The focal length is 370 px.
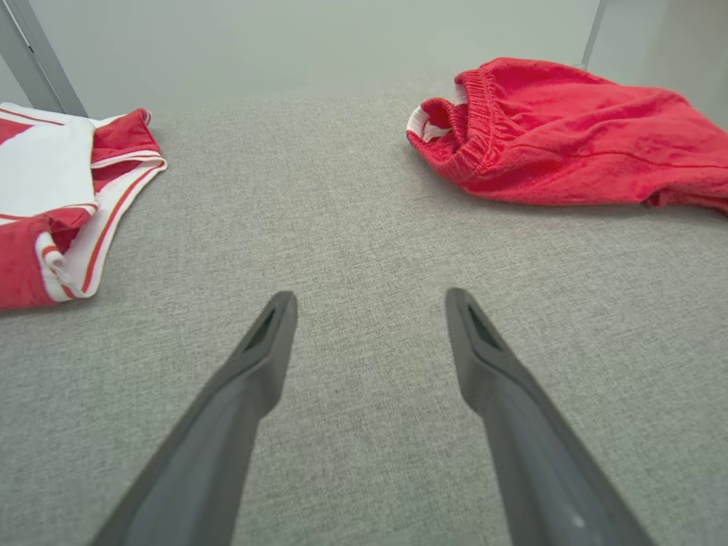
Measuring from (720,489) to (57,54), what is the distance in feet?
2.780

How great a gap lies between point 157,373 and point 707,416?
230mm

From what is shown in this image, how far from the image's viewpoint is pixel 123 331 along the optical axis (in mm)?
170

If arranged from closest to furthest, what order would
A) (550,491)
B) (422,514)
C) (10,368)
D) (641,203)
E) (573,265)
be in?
(550,491) < (422,514) < (10,368) < (573,265) < (641,203)

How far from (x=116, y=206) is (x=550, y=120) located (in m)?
0.290

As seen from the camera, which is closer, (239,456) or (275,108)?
(239,456)

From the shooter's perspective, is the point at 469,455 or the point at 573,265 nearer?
the point at 469,455

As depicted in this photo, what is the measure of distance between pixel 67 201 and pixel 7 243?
6.4 cm

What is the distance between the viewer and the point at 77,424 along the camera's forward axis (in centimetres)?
14.4

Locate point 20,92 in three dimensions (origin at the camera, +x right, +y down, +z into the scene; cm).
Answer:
(-55.3, -29.2, 56.5)

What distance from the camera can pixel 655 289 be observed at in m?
0.190

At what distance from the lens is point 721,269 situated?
0.201 meters

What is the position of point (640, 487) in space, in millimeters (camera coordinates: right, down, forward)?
(101, 78, 135)

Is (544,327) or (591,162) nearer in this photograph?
(544,327)

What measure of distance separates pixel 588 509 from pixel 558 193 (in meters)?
0.193

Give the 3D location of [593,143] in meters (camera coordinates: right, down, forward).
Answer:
(0.137, -0.077, 0.224)

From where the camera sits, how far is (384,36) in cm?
66.1

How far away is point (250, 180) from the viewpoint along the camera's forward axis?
0.251 meters

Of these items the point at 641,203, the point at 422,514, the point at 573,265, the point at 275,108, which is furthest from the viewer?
the point at 275,108

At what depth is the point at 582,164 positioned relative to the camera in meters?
0.218

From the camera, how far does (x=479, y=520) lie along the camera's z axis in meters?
0.128

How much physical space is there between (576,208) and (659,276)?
6.0 cm

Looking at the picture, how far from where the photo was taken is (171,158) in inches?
10.82
